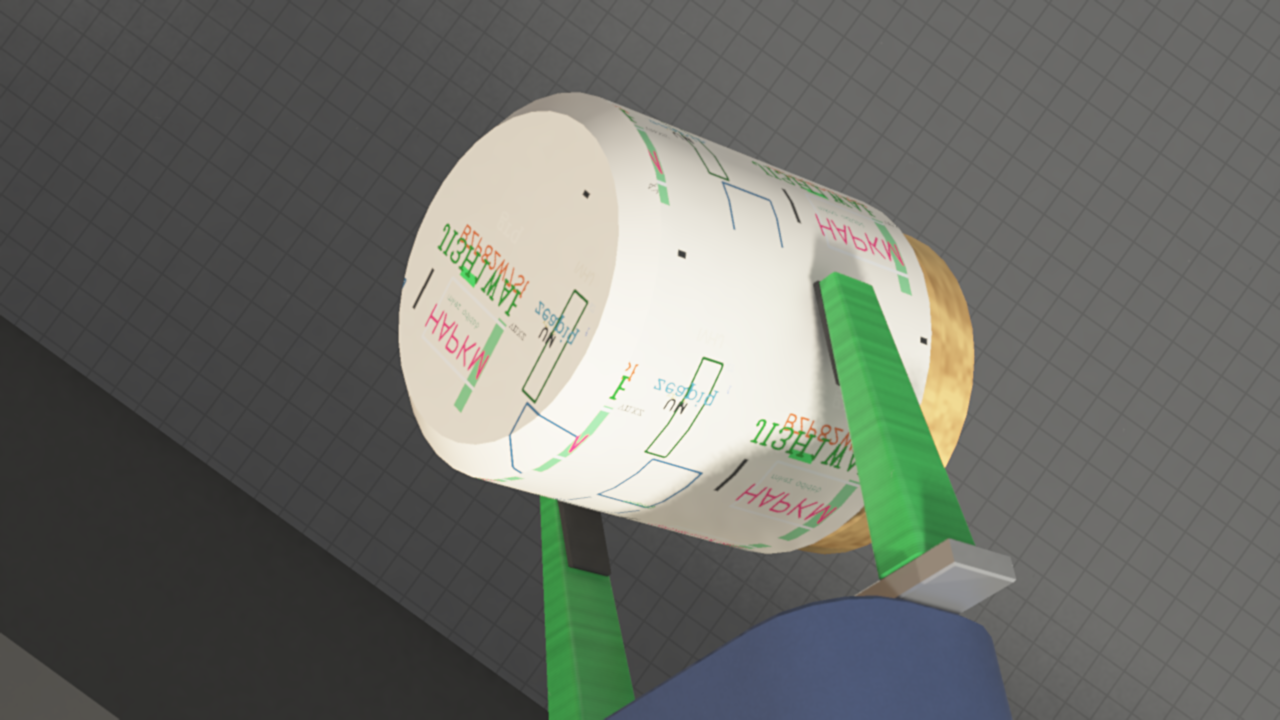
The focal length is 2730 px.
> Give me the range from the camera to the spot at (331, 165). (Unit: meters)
1.53m
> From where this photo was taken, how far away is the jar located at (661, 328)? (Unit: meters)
0.55m
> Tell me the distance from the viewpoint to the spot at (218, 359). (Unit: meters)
1.52m
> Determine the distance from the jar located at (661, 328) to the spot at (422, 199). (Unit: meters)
0.99m
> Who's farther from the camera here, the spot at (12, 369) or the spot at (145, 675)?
The spot at (12, 369)
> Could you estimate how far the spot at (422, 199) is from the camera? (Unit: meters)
1.53m
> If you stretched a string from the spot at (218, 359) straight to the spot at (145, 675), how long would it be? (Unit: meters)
0.83m
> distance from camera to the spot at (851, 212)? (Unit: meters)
0.60m
